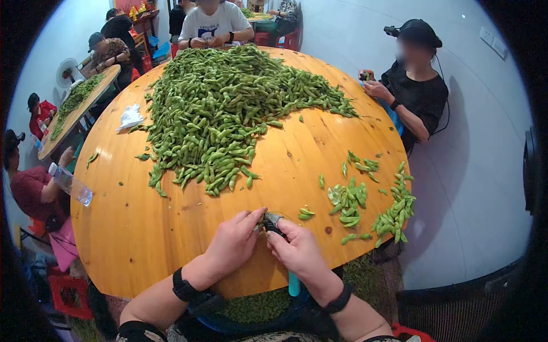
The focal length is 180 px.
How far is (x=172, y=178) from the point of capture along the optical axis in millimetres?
379

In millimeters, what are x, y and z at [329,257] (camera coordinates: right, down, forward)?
(119, 176, 312)

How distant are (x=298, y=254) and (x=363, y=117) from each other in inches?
21.35

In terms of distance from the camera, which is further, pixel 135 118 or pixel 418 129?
pixel 418 129

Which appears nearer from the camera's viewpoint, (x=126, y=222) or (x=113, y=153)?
(x=126, y=222)

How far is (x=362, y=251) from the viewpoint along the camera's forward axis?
322 millimetres

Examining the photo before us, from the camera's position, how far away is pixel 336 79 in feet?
2.314

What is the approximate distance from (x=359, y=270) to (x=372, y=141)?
94.5cm

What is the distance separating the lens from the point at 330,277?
22.5 cm

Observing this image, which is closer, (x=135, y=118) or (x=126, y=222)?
(x=126, y=222)

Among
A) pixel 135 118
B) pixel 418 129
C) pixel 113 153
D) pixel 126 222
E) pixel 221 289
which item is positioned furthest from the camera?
pixel 418 129

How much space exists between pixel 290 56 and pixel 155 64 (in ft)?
11.268

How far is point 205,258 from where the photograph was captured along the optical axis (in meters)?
0.249

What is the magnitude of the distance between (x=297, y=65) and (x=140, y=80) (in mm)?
856

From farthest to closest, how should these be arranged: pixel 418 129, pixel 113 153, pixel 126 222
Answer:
1. pixel 418 129
2. pixel 113 153
3. pixel 126 222

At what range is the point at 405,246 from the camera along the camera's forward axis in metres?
1.004

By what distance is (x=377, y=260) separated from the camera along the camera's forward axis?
987 mm

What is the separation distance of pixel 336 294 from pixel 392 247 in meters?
1.228

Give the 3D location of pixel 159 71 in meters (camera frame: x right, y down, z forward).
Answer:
(-0.603, -0.538, 0.700)

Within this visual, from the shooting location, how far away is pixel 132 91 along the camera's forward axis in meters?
0.614

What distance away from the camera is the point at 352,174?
42.2 cm

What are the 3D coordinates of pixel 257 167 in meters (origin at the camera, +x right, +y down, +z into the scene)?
(-0.032, -0.008, 0.410)

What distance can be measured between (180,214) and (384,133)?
0.676 metres
